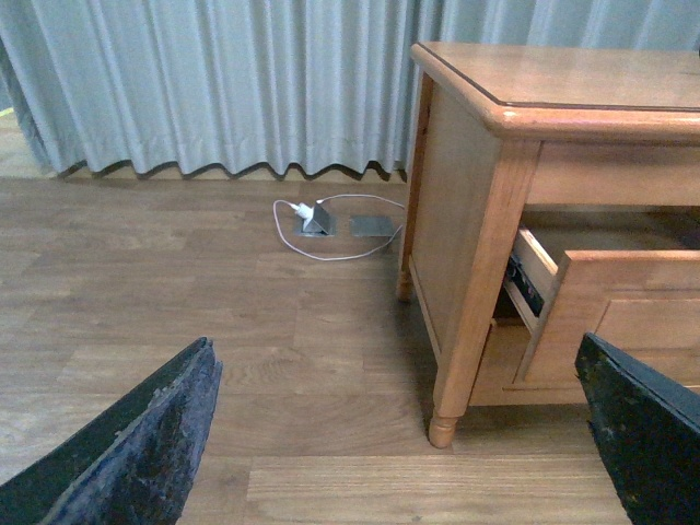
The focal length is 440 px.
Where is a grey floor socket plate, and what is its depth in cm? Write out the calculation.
Location: (363, 224)
Endpoints: (350, 226), (393, 226)
Apparent size = 393 - 350 = 43 px
Physical size: about 12.2 cm
Distance from the camera = focal length * physical size / apparent size = 440 * 12.2 / 43 = 124.8 cm
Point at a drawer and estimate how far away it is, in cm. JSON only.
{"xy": [616, 276], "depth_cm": 33.8}
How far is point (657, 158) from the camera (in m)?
0.39
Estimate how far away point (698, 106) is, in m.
0.37
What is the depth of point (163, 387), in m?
0.08
